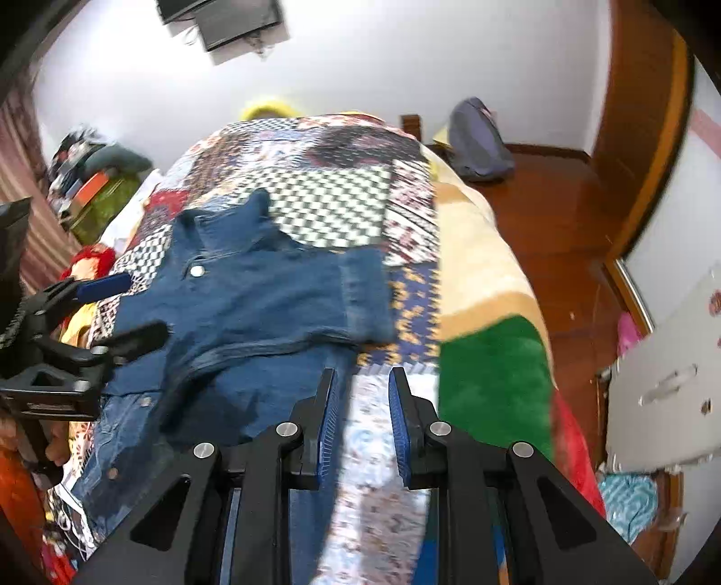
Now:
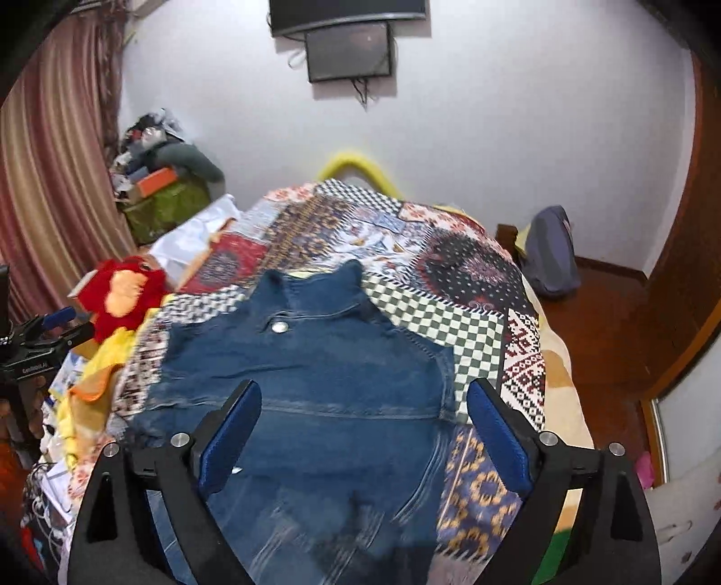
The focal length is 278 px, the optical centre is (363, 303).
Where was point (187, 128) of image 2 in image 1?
[107, 131]
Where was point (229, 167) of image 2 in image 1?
[153, 153]
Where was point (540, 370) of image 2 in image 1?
[429, 194]
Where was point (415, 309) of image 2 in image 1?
[304, 181]
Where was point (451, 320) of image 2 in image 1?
[337, 179]
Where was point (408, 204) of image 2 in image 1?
[305, 118]
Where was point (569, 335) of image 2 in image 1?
[511, 213]
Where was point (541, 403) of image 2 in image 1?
[431, 215]
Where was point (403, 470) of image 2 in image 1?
[296, 294]
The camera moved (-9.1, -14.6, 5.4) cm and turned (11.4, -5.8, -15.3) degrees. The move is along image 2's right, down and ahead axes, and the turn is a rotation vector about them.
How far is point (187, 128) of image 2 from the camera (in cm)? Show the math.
Match in image 1: (107, 131)
Lens distortion: too large to triangulate
Depth by eye ~ 125.9 cm
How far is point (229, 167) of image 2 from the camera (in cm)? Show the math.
Match in image 1: (153, 153)
Lens distortion: too large to triangulate
Depth by eye ~ 145.2 cm
